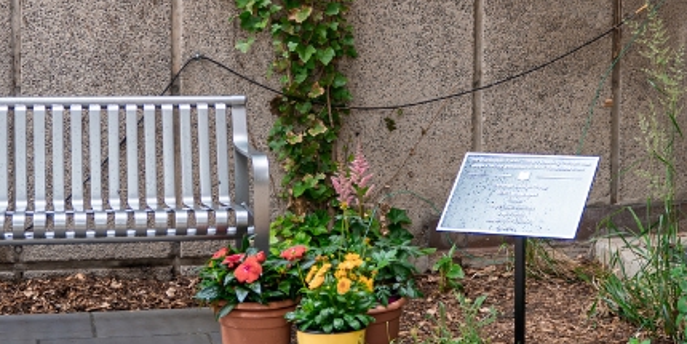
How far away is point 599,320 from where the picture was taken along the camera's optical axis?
5.66m

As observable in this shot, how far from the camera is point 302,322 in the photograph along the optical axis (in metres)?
4.78

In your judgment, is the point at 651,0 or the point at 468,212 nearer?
the point at 468,212

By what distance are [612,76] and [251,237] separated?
95.5 inches

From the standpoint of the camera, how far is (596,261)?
21.4 feet

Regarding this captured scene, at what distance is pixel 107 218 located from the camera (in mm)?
5503

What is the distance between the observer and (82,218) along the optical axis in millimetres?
5477

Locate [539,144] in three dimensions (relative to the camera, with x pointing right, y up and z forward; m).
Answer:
(1.03, 0.14, 6.97)

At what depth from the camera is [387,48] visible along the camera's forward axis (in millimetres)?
6710

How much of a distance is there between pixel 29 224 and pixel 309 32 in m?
1.76

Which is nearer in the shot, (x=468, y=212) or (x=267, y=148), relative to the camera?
(x=468, y=212)

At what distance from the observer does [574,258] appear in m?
6.78

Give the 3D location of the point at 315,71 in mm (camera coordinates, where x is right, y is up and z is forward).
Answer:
(-136, 496, 6549)

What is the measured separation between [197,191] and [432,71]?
133 cm

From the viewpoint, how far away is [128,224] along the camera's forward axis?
5.49 meters

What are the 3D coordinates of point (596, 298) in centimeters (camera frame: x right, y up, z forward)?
(111, -55, 579)

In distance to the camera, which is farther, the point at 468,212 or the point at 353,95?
the point at 353,95

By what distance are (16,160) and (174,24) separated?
1.06 meters

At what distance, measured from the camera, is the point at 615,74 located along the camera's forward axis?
701 centimetres

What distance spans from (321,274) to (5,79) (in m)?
2.32

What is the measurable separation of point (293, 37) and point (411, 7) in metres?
0.65
